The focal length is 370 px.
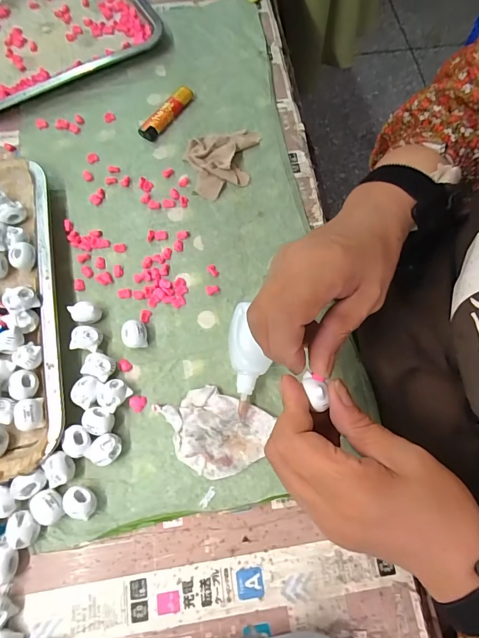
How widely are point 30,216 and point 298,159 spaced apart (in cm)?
29.1

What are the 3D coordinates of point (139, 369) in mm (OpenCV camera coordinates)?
(-91, 46, 344)

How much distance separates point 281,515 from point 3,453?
0.752 ft

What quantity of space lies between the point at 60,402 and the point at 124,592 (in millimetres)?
155

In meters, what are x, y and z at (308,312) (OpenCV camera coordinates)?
(0.041, -0.004, 0.219)

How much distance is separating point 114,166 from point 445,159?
32.7 cm

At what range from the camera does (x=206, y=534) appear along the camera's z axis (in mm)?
299

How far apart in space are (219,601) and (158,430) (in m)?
0.136

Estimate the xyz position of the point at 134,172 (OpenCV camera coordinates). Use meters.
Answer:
(-0.114, -0.161, 0.412)

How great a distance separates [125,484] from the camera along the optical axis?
1.028ft

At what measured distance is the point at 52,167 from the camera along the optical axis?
0.417 m

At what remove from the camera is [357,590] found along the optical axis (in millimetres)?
282

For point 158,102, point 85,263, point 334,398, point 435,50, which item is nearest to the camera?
point 334,398

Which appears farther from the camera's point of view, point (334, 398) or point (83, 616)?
point (83, 616)

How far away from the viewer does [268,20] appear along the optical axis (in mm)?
473

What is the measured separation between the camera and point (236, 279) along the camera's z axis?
1.212 feet

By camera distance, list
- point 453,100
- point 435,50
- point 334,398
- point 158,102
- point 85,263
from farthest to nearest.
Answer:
point 435,50 > point 158,102 > point 85,263 > point 453,100 > point 334,398

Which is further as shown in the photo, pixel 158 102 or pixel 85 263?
pixel 158 102

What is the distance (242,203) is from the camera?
1.298 feet

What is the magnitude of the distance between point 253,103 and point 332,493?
419 millimetres

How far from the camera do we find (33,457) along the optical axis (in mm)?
301

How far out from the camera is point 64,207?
15.72 inches
